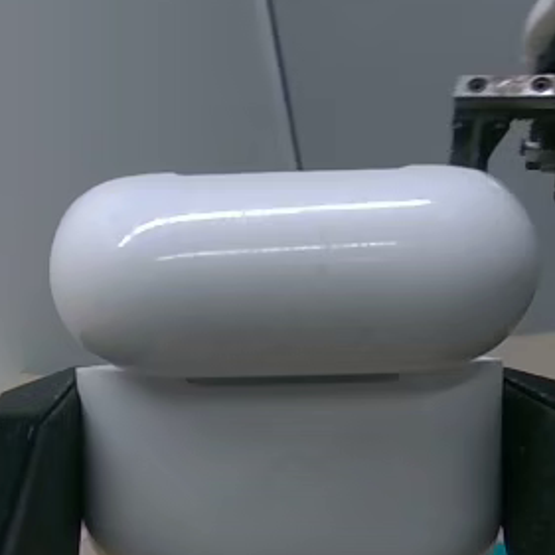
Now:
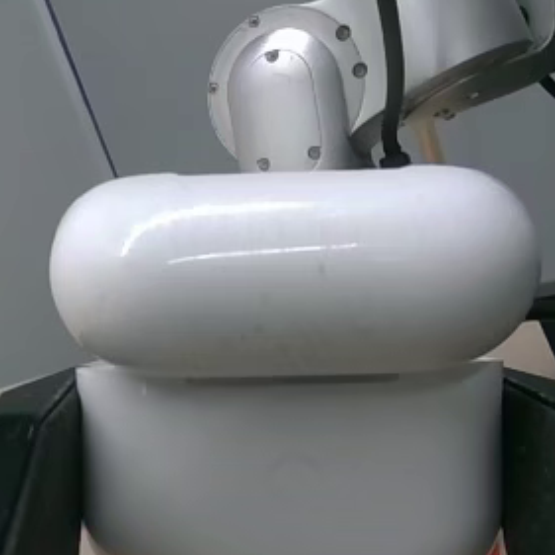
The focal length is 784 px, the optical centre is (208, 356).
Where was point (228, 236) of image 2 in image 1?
moved
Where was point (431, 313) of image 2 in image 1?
moved
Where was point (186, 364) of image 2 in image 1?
moved
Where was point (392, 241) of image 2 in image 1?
moved
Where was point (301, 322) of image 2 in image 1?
moved
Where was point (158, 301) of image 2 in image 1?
moved
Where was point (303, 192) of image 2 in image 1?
moved
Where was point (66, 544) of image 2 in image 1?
on the gripper
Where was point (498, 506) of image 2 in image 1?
on the gripper
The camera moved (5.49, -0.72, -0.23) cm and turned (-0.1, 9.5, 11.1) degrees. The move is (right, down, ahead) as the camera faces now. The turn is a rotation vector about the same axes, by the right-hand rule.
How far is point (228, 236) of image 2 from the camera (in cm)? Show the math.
Same point in image 1: it moved, so can't triangulate
Depth by eye ≈ 7.7 cm
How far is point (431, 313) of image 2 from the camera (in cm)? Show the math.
Same point in image 1: it moved, so can't triangulate
Depth by eye ≈ 7.7 cm
